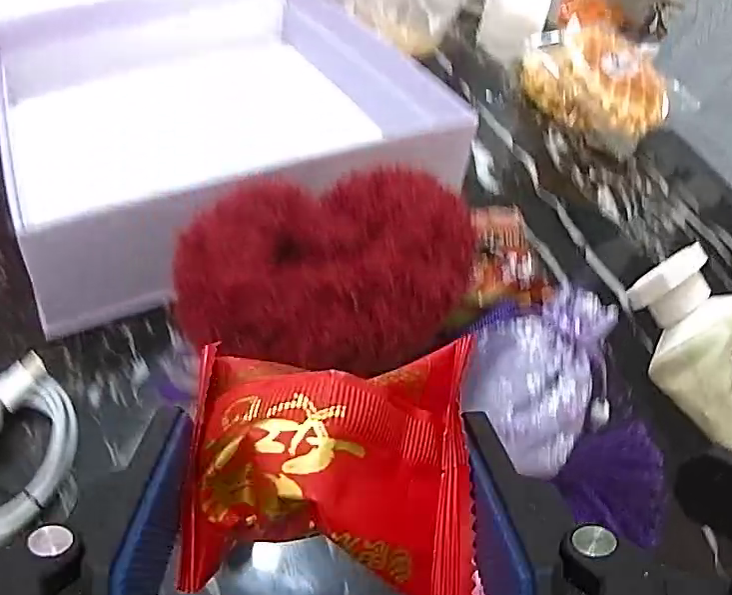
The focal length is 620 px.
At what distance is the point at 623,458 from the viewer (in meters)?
0.236

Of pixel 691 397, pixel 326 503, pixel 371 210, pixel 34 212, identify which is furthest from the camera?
pixel 34 212

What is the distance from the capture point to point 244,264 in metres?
0.171

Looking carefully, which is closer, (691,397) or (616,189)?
(691,397)

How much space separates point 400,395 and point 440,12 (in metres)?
0.380

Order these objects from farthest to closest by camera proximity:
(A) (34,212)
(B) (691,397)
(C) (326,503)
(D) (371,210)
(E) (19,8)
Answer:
(E) (19,8) → (A) (34,212) → (D) (371,210) → (B) (691,397) → (C) (326,503)

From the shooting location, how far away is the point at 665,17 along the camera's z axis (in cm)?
178.4

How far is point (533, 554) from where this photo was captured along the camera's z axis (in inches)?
3.11

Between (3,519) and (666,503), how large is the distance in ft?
0.834

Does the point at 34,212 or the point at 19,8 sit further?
the point at 19,8

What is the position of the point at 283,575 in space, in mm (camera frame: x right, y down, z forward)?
(-26, 94, 191)

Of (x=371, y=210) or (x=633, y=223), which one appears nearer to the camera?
(x=371, y=210)

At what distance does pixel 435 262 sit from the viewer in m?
0.192

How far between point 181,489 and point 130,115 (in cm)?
31.5

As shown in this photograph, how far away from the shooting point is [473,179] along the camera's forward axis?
357mm

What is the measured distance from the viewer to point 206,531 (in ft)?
0.328

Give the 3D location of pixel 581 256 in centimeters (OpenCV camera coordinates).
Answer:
(11.9, -2.1, 32.3)

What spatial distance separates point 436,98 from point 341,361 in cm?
19.4

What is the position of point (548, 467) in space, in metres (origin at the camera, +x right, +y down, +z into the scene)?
(0.063, 0.059, 0.200)

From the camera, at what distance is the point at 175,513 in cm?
9.8

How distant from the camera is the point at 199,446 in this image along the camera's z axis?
10.6cm

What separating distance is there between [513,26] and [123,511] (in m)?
0.492

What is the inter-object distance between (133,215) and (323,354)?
0.106 metres
